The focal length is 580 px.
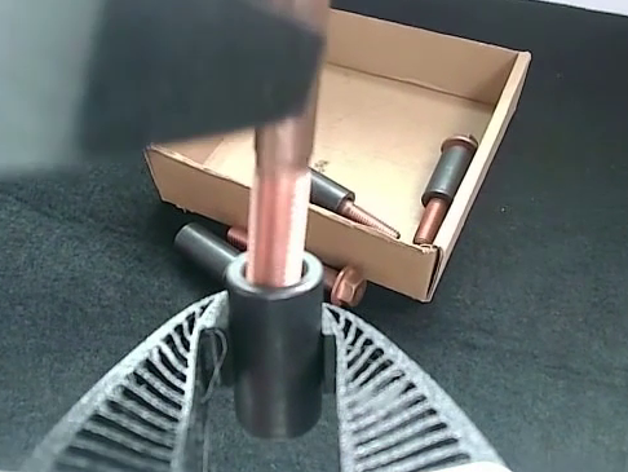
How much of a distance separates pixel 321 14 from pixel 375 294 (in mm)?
195

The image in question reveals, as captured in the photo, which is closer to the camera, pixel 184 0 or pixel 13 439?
pixel 184 0

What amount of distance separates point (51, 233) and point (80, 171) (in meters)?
0.048

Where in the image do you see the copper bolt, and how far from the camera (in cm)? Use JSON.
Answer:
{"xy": [284, 135], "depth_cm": 9.8}

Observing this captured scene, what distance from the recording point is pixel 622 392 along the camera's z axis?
0.241 metres

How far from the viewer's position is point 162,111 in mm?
65

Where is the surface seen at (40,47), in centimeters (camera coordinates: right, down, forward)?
(-2.4, -1.7, 5.1)

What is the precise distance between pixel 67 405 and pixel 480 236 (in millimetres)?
207

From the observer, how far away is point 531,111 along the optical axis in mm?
359

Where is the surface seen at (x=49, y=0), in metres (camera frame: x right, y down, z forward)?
(-0.023, -0.021, 0.051)

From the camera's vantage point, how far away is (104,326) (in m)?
0.270

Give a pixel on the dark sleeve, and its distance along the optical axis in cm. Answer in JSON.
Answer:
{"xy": [277, 369], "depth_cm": 11.9}

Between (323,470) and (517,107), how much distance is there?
248 millimetres

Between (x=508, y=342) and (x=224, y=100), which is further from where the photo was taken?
(x=508, y=342)

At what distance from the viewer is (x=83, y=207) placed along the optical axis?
0.319 meters

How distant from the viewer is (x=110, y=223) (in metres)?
0.311

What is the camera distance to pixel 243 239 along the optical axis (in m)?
0.288

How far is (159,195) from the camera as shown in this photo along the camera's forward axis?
0.321 m

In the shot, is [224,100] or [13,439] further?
[13,439]
